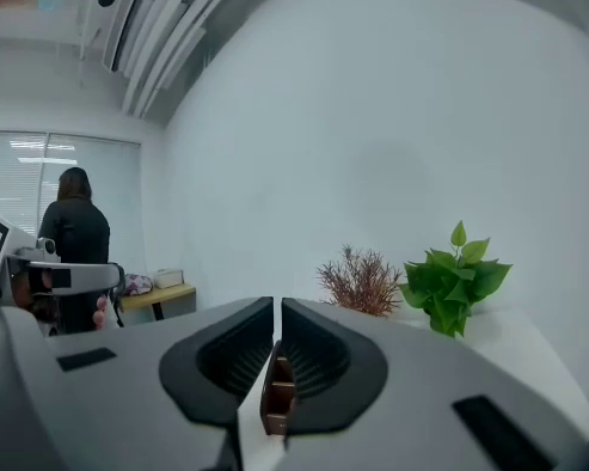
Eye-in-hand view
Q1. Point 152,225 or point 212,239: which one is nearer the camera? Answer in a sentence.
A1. Pretty sure it's point 212,239.

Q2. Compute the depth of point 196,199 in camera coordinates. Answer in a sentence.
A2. I'd estimate 1.226 metres.

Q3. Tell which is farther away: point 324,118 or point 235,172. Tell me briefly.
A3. Probably point 235,172.

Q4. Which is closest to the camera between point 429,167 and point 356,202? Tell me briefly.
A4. Point 429,167, I think.

